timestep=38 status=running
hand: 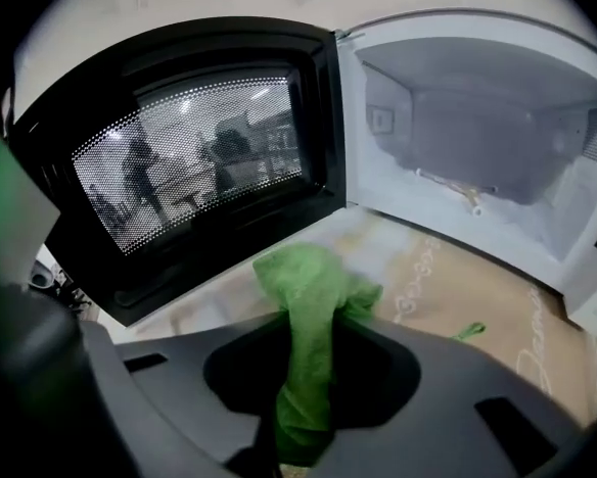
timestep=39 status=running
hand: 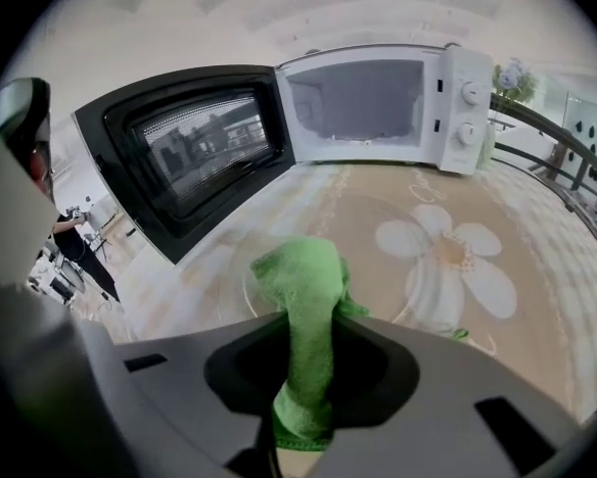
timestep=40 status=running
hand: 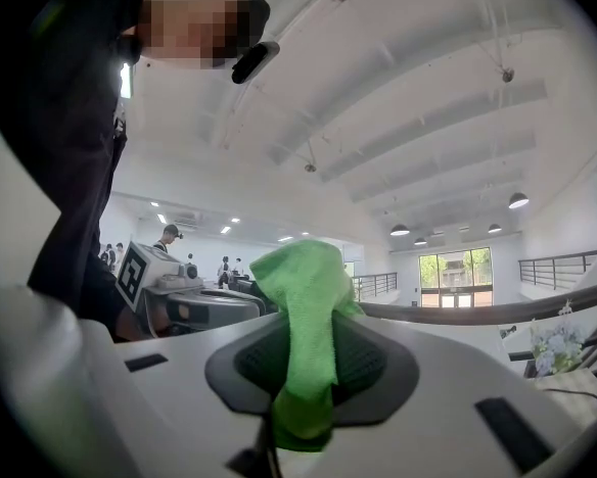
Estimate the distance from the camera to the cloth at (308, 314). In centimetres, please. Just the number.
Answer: 9.6
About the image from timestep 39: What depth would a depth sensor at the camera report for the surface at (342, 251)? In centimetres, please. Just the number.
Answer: 16.2
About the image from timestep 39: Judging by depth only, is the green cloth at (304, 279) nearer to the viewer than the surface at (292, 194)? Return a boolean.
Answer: true
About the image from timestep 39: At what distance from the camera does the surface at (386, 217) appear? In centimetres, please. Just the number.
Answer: 18.5
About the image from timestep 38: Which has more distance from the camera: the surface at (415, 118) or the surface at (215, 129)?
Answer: surface at (415, 118)
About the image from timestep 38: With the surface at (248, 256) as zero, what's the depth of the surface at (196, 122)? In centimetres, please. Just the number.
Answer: -7.9
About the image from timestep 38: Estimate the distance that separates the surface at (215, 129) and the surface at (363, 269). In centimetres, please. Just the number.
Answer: 19.9
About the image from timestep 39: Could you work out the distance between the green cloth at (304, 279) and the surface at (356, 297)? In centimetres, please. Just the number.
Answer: 5.6
